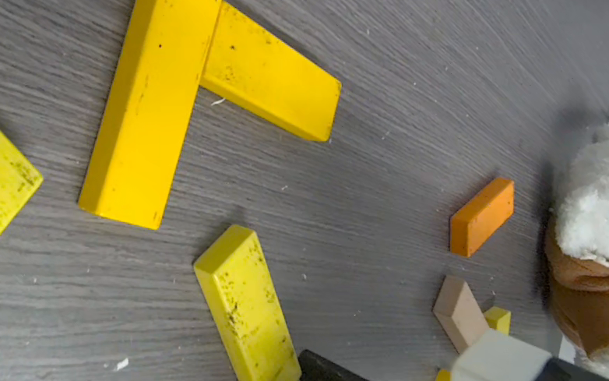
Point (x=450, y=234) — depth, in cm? 45.2
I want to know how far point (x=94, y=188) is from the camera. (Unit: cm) 16.8
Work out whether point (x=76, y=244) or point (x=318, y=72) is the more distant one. point (x=318, y=72)
